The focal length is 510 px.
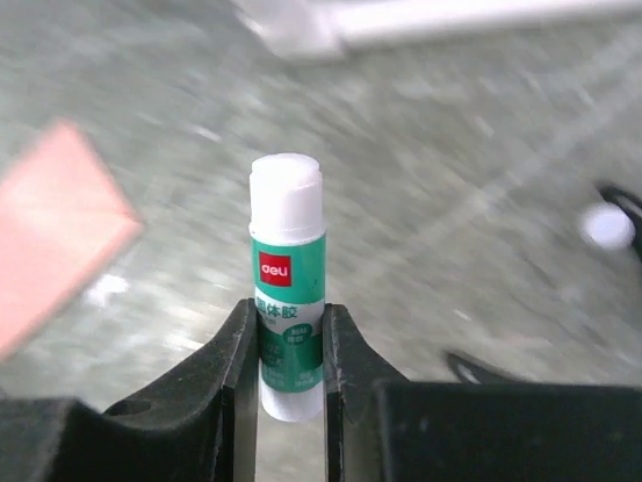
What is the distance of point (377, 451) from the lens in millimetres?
45

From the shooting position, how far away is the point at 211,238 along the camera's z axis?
336mm

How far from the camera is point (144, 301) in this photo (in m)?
0.348

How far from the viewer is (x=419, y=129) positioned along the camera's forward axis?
0.301m

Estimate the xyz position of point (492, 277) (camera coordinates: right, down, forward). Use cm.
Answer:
(9.6, 2.0, 28.3)

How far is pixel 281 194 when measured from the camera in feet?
0.385

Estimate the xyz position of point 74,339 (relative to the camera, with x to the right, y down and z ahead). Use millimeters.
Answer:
(-179, 72, 363)

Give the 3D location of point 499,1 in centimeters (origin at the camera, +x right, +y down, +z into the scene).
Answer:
(9.7, -13.0, 27.5)

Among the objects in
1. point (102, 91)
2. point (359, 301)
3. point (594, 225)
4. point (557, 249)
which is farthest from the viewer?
point (102, 91)

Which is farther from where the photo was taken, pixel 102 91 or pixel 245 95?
pixel 102 91

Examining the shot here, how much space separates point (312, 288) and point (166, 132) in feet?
0.854

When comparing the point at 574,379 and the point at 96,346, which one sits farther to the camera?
the point at 96,346

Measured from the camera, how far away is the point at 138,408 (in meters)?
0.072

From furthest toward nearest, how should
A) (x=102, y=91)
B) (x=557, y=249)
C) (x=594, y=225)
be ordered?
(x=102, y=91), (x=557, y=249), (x=594, y=225)

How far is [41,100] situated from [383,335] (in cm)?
31.4

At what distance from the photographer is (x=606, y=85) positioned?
273 mm

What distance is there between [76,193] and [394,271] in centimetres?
24.0

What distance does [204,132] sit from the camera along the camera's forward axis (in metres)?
0.343

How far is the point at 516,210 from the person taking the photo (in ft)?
0.925

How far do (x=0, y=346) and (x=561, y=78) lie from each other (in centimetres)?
43.0

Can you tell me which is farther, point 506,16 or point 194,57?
point 194,57

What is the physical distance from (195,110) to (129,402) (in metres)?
0.298

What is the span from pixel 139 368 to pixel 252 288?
0.333ft
